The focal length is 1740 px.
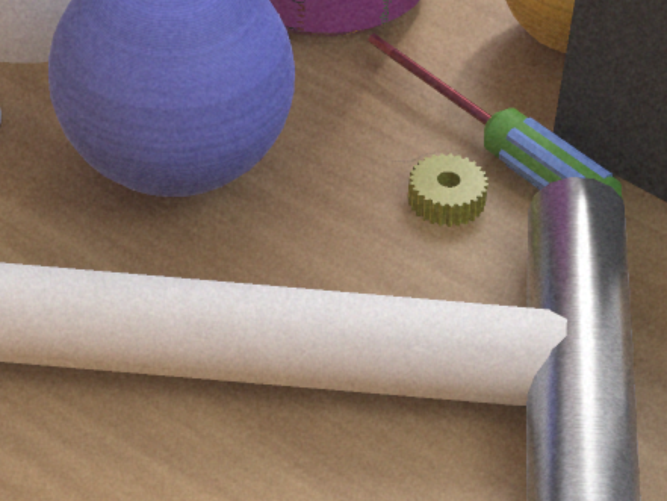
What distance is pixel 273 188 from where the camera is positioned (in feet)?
1.634

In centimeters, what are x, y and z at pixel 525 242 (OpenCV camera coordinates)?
(5.4, -0.2, 48.6)

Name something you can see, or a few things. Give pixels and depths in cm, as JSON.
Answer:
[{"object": "screwdriver", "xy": [513, 135], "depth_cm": 49.7}]

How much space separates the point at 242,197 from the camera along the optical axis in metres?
0.495

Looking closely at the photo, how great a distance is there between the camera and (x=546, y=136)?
496mm

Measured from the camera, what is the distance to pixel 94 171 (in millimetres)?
500

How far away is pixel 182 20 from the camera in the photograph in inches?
17.66

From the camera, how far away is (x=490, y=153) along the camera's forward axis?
1.682 feet

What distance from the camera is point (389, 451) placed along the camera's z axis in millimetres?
431

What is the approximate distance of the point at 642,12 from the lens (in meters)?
0.467

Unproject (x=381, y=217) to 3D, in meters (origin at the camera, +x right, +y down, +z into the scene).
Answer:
(0.014, -0.009, 0.491)
